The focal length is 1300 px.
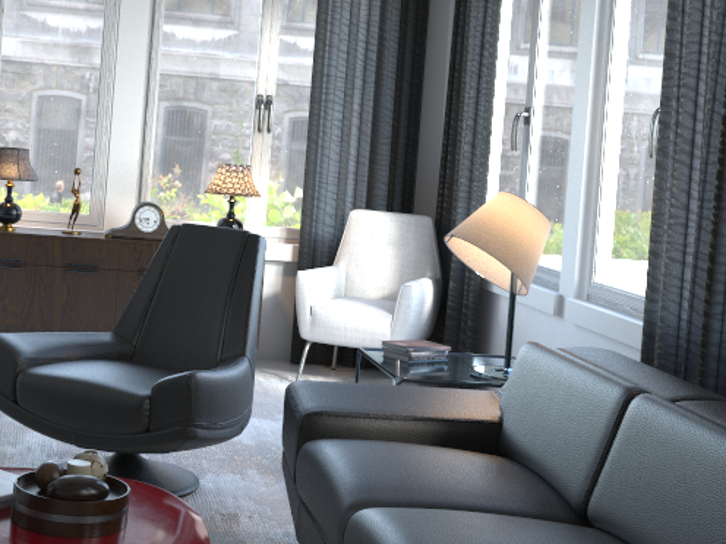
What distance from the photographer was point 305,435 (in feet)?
11.8

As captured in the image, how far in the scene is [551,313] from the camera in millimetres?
5348

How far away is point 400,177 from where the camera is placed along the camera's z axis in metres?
6.79

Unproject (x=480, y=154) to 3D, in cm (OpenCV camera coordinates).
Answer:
(54, -55, 606)

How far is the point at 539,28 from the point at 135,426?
292 centimetres

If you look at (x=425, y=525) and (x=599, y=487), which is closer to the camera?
(x=425, y=525)

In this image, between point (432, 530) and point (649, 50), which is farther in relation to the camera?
point (649, 50)

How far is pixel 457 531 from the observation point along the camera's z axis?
8.94ft

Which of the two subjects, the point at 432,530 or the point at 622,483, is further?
the point at 622,483

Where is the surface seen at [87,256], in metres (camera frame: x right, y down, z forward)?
(-1.30, -0.07, 6.07)

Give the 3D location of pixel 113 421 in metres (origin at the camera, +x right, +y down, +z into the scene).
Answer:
(-0.74, 0.44, 3.84)

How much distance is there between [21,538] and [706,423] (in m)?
1.40

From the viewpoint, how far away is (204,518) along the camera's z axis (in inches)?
154

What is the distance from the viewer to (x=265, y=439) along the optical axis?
498 cm

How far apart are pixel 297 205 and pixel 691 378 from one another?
10.4 feet

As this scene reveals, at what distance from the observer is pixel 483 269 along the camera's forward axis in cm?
450

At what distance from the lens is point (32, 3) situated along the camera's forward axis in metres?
6.38

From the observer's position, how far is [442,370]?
4445 mm

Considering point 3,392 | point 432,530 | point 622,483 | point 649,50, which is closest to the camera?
point 432,530

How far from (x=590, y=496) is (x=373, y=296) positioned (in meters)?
3.51

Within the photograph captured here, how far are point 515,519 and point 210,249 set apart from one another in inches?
73.4

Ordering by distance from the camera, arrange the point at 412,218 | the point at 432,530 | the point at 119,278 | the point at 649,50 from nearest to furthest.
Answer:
the point at 432,530
the point at 649,50
the point at 119,278
the point at 412,218

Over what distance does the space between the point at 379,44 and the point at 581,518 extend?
393cm
